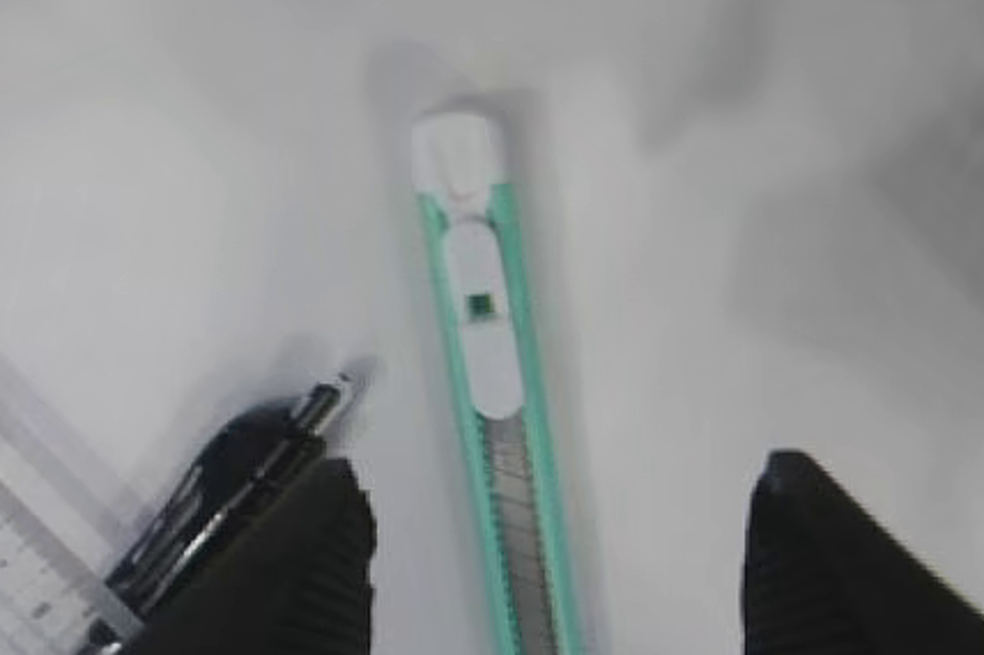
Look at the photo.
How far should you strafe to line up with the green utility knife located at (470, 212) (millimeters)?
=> Should be 12 mm to the left.
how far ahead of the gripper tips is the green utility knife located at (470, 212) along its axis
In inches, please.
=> Something like 2.6 in.
